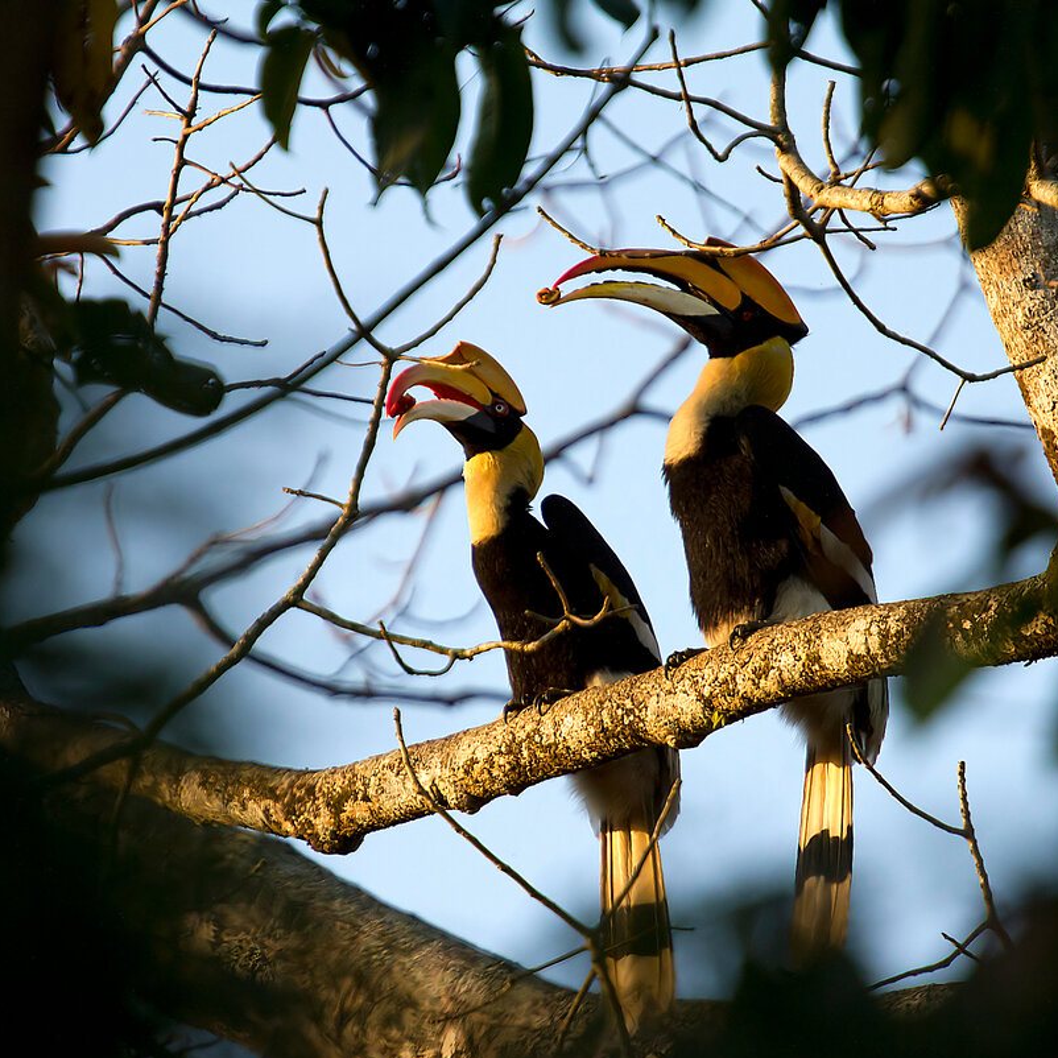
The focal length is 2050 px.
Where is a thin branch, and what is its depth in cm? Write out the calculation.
Pixel: (373, 323)
Opposite edges: (45, 484), (653, 38)
Span in the image = √((653 - 45)² + (484 - 38)²) = 754 px
Actual span ≈ 83.7 cm
Distance from the camera = focal length · actual span / span in the image = 2050 · 83.7 / 754 = 227.6 cm
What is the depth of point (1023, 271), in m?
3.622
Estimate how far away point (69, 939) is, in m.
1.855
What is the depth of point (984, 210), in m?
2.258
